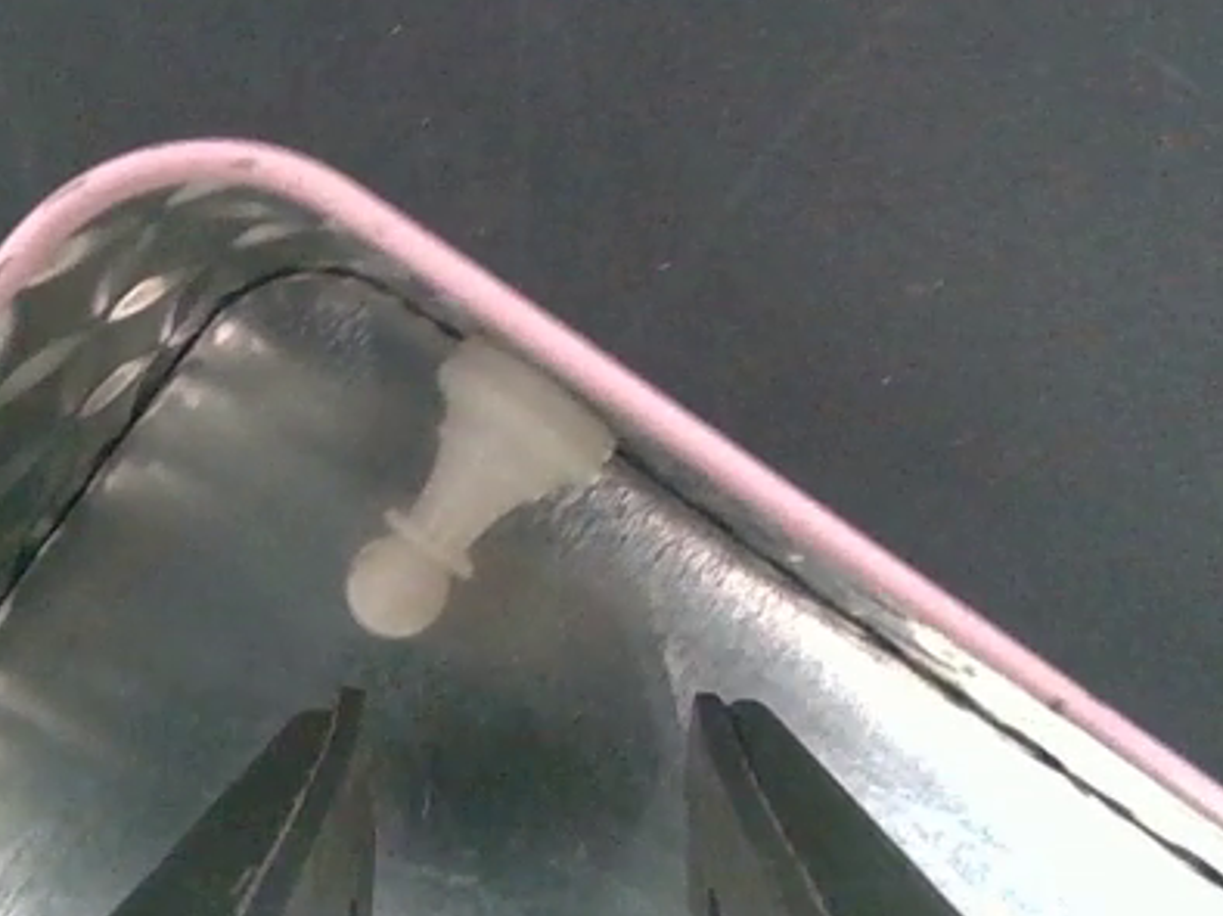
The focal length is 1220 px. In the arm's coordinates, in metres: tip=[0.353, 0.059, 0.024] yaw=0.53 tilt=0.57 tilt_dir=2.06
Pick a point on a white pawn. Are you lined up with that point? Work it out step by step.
White pawn: pixel (519, 442)
Going straight down, the gripper lands at: (527, 745)
Gap right in the image ≈ -0.001 m
Gap up in the image ≈ 0.027 m
Image right, in the arm's axes = (cos(yaw), sin(yaw)) = (cos(0.53), sin(0.53)) = (0.863, 0.506)
Image up, in the arm's axes = (-sin(yaw), cos(yaw)) = (-0.506, 0.863)
Move = gap right × image right + gap up × image up = -0.001 × (0.863, 0.506) + 0.027 × (-0.506, 0.863) = (-0.015, 0.023) m
Goal = tip + move = (0.353, 0.059) + (-0.015, 0.023) = (0.338, 0.082) m
Distance to move = √((-0.015)² + 0.023²) = 0.027 m
Lined up (within 0.02 m)? 0.027 ≥ 0.02, so no
